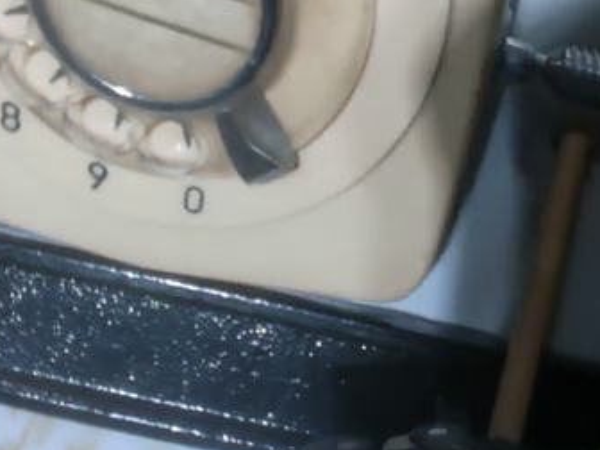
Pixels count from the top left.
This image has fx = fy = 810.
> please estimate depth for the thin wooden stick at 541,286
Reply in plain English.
The depth is 22.7cm.
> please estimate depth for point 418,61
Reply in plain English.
The depth is 15.9cm.
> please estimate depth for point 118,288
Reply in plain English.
The depth is 22.9cm.
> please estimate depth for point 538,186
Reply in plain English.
The depth is 23.1cm.
